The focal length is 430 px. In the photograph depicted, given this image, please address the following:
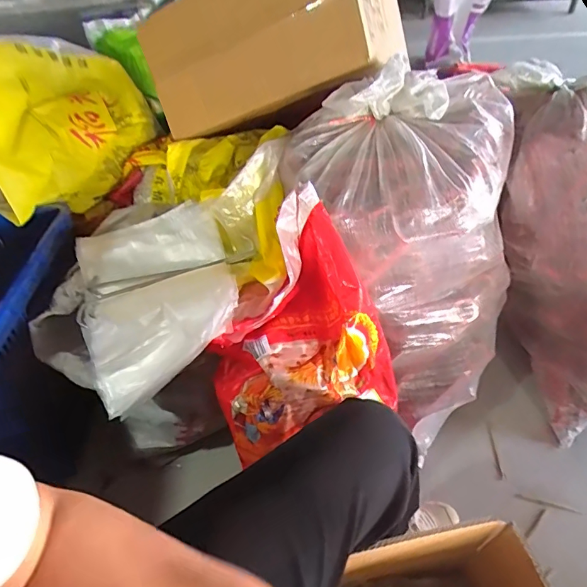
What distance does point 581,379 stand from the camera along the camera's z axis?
0.932 metres

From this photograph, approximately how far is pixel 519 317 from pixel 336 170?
62.8 centimetres

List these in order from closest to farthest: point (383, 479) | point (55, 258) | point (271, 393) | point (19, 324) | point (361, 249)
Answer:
point (383, 479) < point (271, 393) < point (361, 249) < point (19, 324) < point (55, 258)

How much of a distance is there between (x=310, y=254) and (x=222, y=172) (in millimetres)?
341

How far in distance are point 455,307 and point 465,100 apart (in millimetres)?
380

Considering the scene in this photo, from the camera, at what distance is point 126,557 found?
31.6cm

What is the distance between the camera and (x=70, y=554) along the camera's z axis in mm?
305

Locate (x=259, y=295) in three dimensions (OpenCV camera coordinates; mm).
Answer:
(-58, 4, 730)

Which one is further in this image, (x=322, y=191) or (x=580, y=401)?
(x=580, y=401)

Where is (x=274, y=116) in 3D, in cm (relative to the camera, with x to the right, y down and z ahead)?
(-4.1, -39.1, 94.9)

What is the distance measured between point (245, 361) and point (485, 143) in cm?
54.7

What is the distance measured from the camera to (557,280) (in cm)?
89.5

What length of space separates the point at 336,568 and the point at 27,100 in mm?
1061

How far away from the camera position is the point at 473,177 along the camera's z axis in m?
0.697

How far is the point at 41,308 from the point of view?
0.847 meters

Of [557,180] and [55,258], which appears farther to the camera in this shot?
[55,258]

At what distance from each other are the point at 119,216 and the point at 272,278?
1.625 feet

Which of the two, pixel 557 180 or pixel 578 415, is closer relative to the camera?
pixel 557 180

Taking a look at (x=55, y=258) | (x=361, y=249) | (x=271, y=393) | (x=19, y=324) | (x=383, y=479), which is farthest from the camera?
(x=55, y=258)

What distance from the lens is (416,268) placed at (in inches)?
28.61

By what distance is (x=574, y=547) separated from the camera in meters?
0.811

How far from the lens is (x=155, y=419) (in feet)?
2.740

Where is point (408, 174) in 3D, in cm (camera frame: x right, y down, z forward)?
(18.8, -19.5, 70.4)
